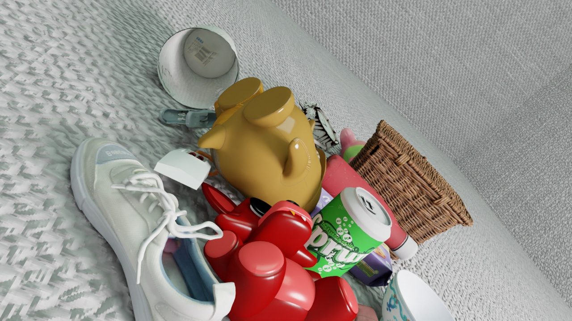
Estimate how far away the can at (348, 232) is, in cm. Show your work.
Edge pixels: (306, 269), (383, 206)
Physical span across the line of sight ≈ 13.8 cm
Apparent span = √((383 - 306)² + (269 - 206)²) = 99 px
Focal length ≈ 410 px
Distance from the camera = focal length × physical span / apparent span = 410 × 13.8 / 99 = 57.2 cm
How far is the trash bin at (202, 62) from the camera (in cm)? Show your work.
Edge pixels: (198, 26), (198, 108)
Physical span across the line of sight ≈ 14.8 cm
Apparent span = 108 - 26 = 82 px
Distance from the camera = focal length × physical span / apparent span = 410 × 14.8 / 82 = 74.0 cm
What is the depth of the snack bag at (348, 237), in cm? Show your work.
Edge pixels: (306, 269), (382, 205)
Physical span across the line of sight ≈ 16.9 cm
Apparent span = √((382 - 306)² + (269 - 205)²) = 99 px
Distance from the camera = focal length × physical span / apparent span = 410 × 16.9 / 99 = 70.0 cm
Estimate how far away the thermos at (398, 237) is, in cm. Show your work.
Edge pixels: (326, 163), (417, 251)
Physical span across the line of sight ≈ 23.6 cm
Apparent span = √((417 - 326)² + (251 - 163)²) = 127 px
Distance from the camera = focal length × physical span / apparent span = 410 × 23.6 / 127 = 76.2 cm
